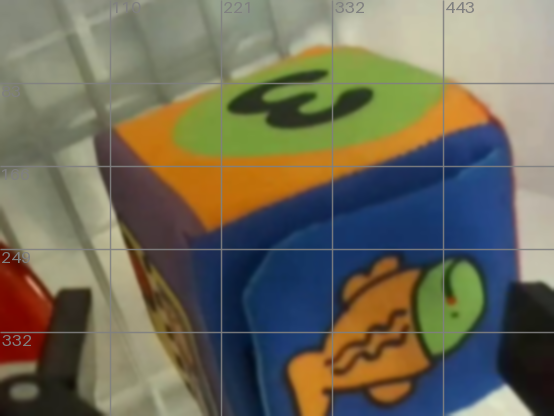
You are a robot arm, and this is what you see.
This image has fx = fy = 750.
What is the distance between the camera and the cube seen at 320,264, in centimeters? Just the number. 14.9
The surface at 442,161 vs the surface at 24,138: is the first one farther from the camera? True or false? false
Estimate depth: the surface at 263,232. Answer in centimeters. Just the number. 14.4
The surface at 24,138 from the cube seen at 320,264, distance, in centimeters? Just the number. 10.7
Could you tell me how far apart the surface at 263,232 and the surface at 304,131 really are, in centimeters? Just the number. 3.3
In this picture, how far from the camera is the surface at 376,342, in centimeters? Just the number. 16.1
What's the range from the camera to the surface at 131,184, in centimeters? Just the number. 17.4
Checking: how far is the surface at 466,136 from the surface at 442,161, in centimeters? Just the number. 0.7
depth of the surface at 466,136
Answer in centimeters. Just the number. 15.5
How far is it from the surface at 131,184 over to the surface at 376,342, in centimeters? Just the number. 6.5
